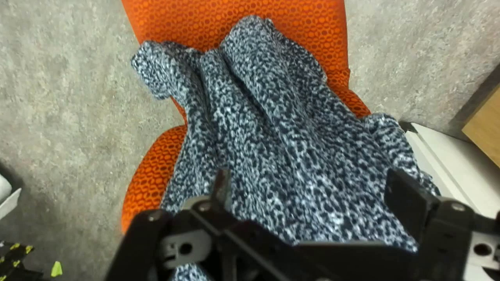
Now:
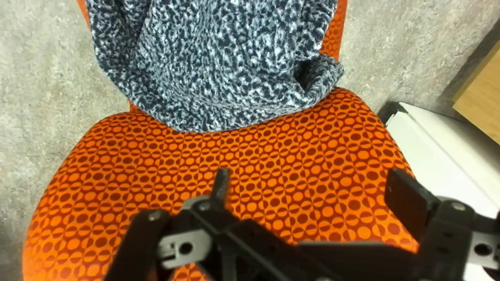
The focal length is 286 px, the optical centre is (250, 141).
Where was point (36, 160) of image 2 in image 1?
[87, 152]
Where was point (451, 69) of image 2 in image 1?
[463, 95]
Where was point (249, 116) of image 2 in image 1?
hidden
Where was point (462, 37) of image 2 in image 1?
[473, 66]
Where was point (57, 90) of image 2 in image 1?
[110, 94]
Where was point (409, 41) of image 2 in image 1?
[421, 67]
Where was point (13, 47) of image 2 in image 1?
[81, 57]
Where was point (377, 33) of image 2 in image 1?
[390, 59]
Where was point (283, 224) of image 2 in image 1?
hidden
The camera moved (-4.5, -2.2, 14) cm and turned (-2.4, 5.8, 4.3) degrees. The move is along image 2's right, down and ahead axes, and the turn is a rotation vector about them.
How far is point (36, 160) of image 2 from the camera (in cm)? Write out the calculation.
In image 1: (87, 152)
Lens distortion: small
Without the rotation = (87, 152) rotated by (2.4, -5.8, -4.3) degrees = (47, 154)
Shift in x = 47 − 36 = 11 px
Pixels from centre = 47 − 250 = -203 px
Depth = (focal length × move right − pixels from centre × move ahead) / shift = (286 × (-4.5) − (-203) × 14) / 11 = (-1287 − (-2842)) / 11 = 1555 / 11 = 141.4 cm
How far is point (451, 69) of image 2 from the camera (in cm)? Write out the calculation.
In image 1: (463, 95)
Lens distortion: small
Without the rotation = (463, 95) rotated by (2.4, -5.8, -4.3) degrees = (418, 72)
Shift in x = 418 − 451 = -33 px
Pixels from centre = 418 − 250 = 168 px
Depth = (focal length × move right − pixels from centre × move ahead) / shift = (286 × (-4.5) − 168 × 14) / (-33) = (-1287 − 2352) / (-33) = -3639 / (-33) = 110.3 cm
